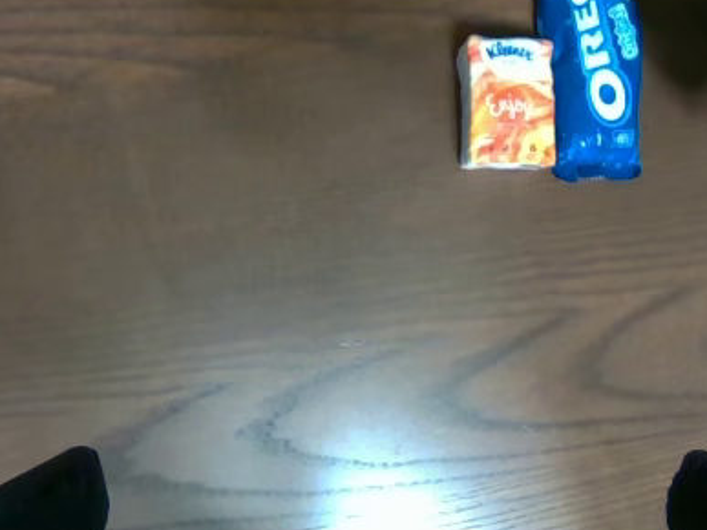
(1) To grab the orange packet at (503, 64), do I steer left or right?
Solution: It's right for the orange packet at (503, 64).
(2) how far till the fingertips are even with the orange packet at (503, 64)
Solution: 28.4 centimetres or so.
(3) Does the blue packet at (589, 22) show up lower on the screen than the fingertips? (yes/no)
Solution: No.
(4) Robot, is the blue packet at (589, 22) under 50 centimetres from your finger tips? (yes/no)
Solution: yes
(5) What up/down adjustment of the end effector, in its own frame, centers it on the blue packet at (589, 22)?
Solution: It's 5.2 centimetres up in the gripper's frame.
